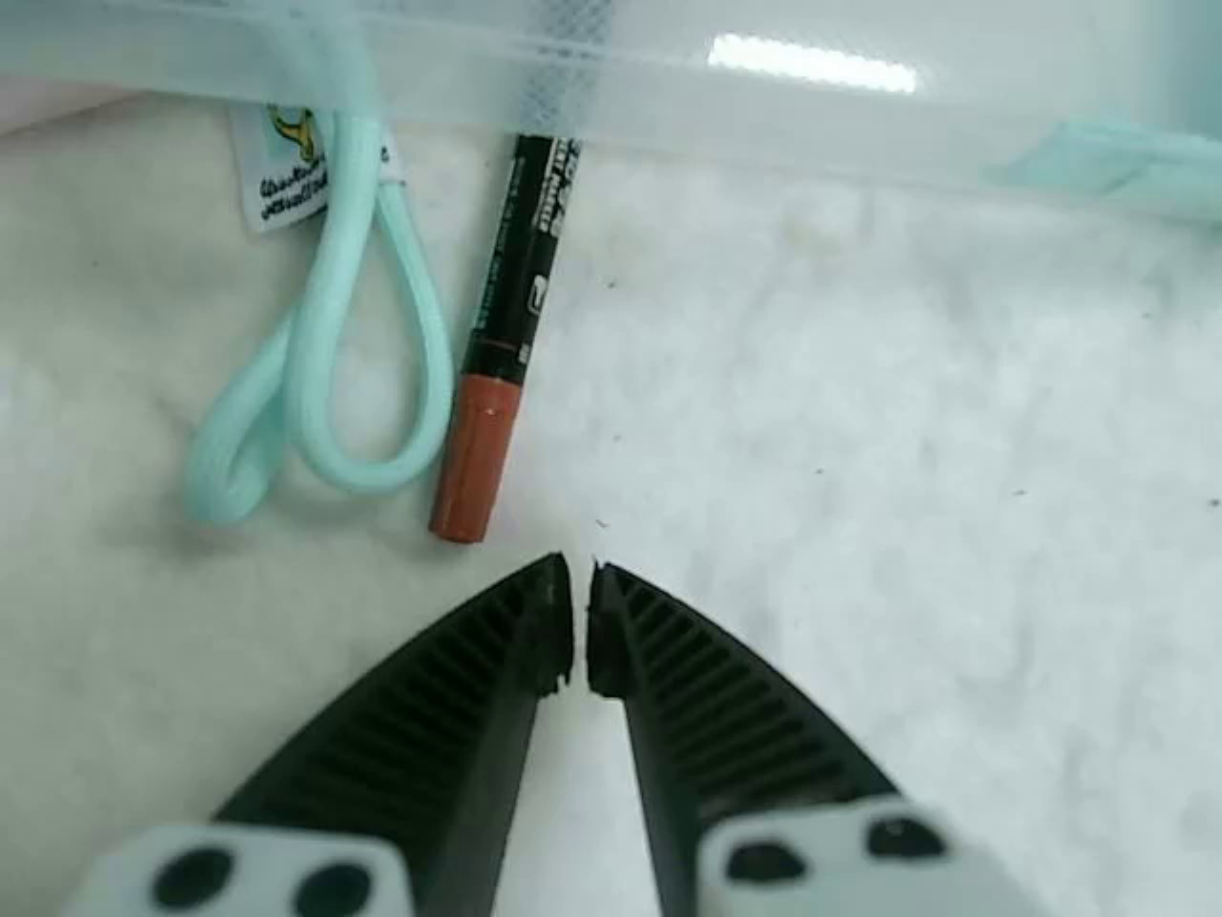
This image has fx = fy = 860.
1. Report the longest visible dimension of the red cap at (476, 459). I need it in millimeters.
29 mm
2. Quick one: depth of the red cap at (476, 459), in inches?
5.9 in
